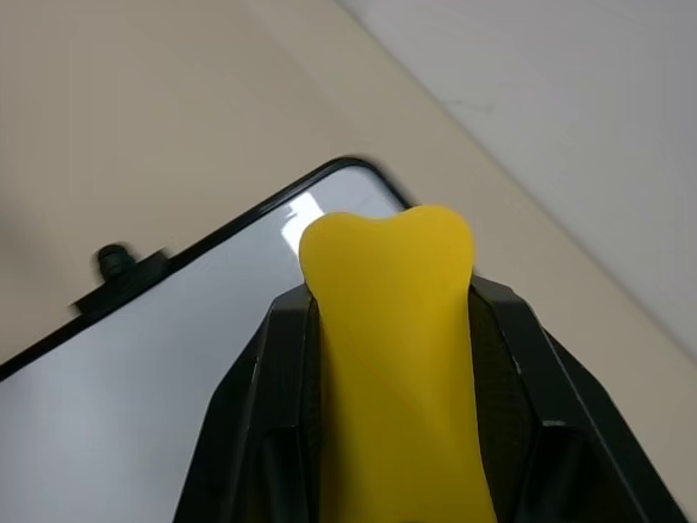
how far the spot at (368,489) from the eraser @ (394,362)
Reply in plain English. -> A straight line from the spot at (368,489) to the eraser @ (394,362) would be 0.021 m long.
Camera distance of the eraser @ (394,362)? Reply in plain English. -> The photo places the eraser @ (394,362) at a depth of 0.082 m.
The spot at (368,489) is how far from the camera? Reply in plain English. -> The camera sees the spot at (368,489) at a depth of 0.077 m.
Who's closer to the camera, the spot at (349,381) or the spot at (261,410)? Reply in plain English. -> Checking the spot at (349,381) against the spot at (261,410), the one with less depth is the spot at (261,410).
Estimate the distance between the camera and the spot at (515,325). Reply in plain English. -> Along the camera's viewing axis, the spot at (515,325) is 0.075 m out.
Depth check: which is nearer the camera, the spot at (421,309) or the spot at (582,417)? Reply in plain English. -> Looking at the spot at (421,309) and the spot at (582,417), the camera sits closer to the spot at (582,417).
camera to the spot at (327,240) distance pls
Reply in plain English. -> In camera coordinates, the spot at (327,240) has a depth of 0.092 m.
